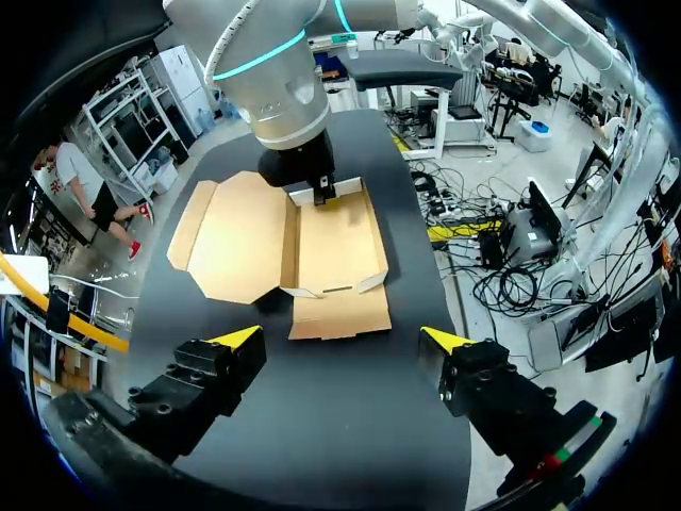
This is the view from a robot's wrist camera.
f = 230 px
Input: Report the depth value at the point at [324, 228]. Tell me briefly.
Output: 0.393 metres.
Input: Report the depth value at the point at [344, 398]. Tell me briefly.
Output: 0.244 metres.
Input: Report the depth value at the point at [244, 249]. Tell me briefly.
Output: 0.301 metres.
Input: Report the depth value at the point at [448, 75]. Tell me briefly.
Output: 0.935 metres.
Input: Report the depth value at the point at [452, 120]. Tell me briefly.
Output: 1.380 metres.
